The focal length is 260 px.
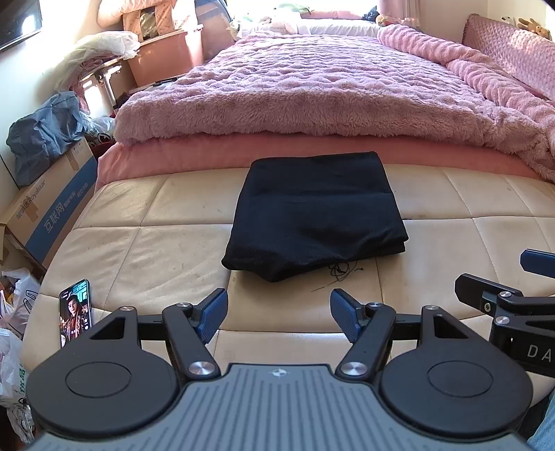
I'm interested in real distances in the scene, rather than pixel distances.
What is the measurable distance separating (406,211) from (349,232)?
0.437 feet

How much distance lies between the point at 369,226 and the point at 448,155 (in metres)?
0.345

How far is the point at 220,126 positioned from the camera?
1.680 feet

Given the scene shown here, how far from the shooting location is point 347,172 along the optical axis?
40.4 cm

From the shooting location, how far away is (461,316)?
249mm

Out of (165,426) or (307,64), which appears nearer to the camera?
(165,426)

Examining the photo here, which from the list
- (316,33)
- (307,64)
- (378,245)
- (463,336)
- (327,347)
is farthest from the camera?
(316,33)

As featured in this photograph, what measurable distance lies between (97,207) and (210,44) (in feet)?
6.259

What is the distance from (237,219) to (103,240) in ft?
0.919

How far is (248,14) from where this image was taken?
1691mm

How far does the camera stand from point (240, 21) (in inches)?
64.16

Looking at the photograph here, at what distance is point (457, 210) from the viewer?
1.216ft

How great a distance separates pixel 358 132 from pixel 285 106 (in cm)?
15.8

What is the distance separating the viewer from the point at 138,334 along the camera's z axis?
7.2 centimetres

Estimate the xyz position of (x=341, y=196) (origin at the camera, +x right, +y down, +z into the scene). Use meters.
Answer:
(0.092, -0.048, 0.370)

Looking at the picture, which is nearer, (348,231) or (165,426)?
(165,426)

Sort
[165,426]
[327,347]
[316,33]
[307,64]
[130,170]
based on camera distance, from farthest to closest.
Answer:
[316,33] → [307,64] → [130,170] → [327,347] → [165,426]

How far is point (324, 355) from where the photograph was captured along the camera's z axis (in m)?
0.252

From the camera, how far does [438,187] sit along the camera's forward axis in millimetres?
412

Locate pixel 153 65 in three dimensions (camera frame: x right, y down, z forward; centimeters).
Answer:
(-93.5, -123.1, 147.2)

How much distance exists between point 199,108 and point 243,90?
105 millimetres

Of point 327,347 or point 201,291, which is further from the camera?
point 201,291

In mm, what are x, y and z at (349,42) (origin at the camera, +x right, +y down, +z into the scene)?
(472, -1245, 1338)
